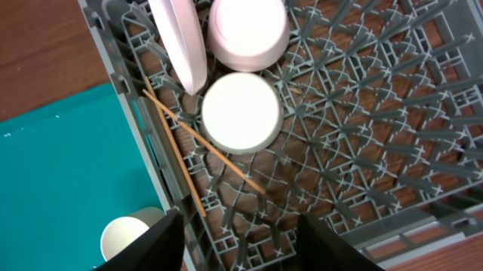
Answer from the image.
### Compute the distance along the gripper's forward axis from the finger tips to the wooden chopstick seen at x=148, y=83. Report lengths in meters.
0.311m

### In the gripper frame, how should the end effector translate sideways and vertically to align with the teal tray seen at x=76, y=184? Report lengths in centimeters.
left 28.2cm, down 18.0cm

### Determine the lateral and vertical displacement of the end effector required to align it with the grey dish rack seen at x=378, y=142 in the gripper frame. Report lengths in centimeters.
right 20.9cm, down 9.4cm

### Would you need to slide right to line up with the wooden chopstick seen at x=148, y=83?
no

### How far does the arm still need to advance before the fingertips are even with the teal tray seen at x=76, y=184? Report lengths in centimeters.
27.1cm

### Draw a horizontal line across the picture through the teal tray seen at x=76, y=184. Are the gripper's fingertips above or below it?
below

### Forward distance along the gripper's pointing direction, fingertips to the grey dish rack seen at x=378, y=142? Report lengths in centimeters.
26.1cm

